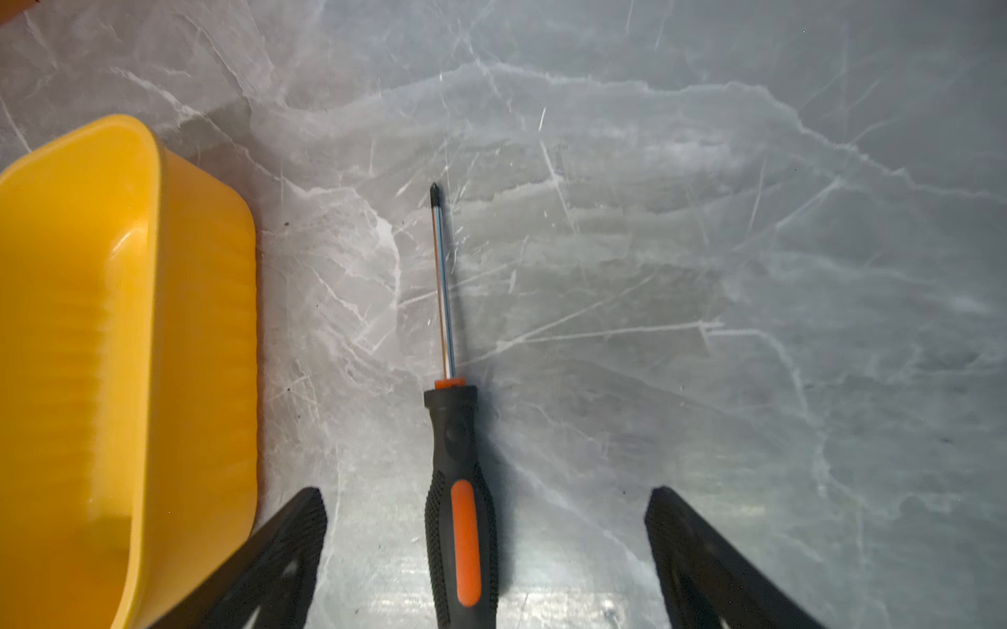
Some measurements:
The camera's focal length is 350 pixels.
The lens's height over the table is 6.7 in.
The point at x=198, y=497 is 1.6 in above the table.
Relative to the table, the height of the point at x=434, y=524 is 1.0 in.
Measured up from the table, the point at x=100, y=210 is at 1.1 in.
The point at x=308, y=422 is 0.0 in above the table.
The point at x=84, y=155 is 2.3 in above the table.
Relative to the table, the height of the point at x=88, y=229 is 1.0 in.
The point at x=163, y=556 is 2.2 in above the table.
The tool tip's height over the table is 2.9 in.
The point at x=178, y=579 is 1.9 in above the table.
